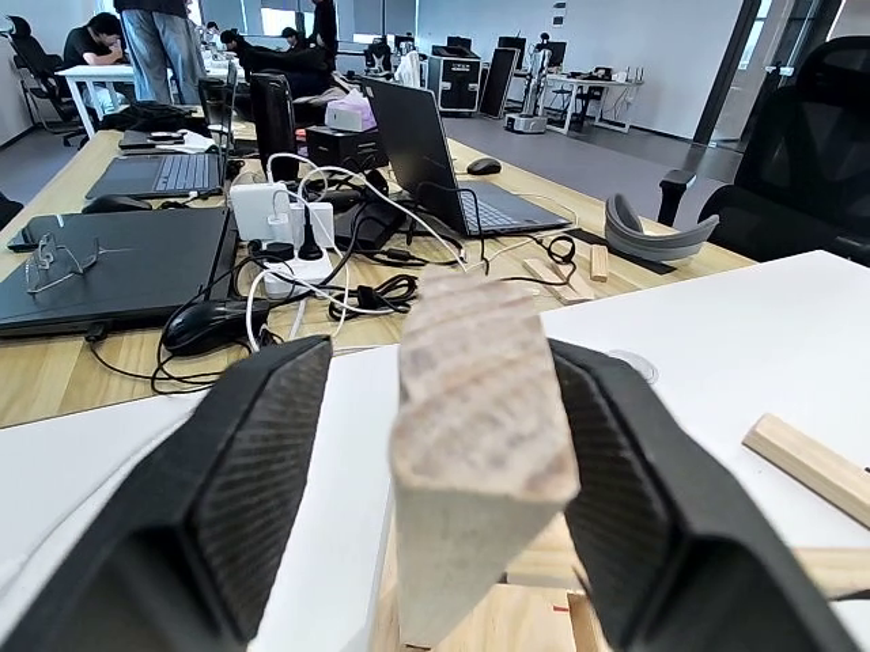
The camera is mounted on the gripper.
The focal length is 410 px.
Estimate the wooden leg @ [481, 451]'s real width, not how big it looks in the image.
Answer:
0.028 metres
